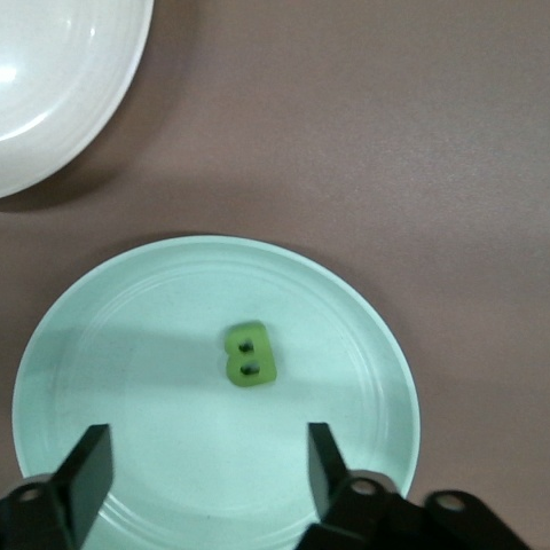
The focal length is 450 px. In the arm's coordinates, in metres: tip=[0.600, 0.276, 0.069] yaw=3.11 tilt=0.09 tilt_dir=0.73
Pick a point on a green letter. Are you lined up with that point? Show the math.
Green letter: pixel (250, 354)
Going straight down, the gripper lands at: (224, 370)
Offset right in the image ≈ 0.014 m
Offset up in the image ≈ 0.011 m
Image right, in the arm's axes = (cos(yaw), sin(yaw)) = (cos(3.11), sin(3.11)) = (-1.000, 0.032)
Image up, in the arm's axes = (-sin(yaw), cos(yaw)) = (-0.032, -1.000)
Move = offset right × image right + offset up × image up = 0.014 × (-1.000, 0.032) + 0.011 × (-0.032, -1.000) = (-0.014, -0.011) m
Target = tip + move = (0.600, 0.276) + (-0.014, -0.011) = (0.586, 0.265) m
Length of the move = √((-0.014)² + (-0.011)²) = 0.018 m
Lined up (within 0.02 m)? 0.018 < 0.02, so yes
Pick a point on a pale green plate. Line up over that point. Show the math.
Pale green plate: pixel (100, 378)
Going straight down, the gripper lands at: (224, 370)
Offset right in the image ≈ -0.064 m
Offset up in the image ≈ -0.003 m
Image right, in the arm's axes = (cos(yaw), sin(yaw)) = (cos(3.11), sin(3.11)) = (-1.000, 0.032)
Image up, in the arm's axes = (-sin(yaw), cos(yaw)) = (-0.032, -1.000)
Move = offset right × image right + offset up × image up = -0.064 × (-1.000, 0.032) + (-0.003) × (-0.032, -1.000) = (0.064, 0.001) m
Target = tip + move = (0.600, 0.276) + (0.064, 0.001) = (0.664, 0.277) m
Length of the move = √(0.064² + 0.001²) = 0.064 m
Lined up already (within 0.02 m)? 0.064 ≥ 0.02, so no
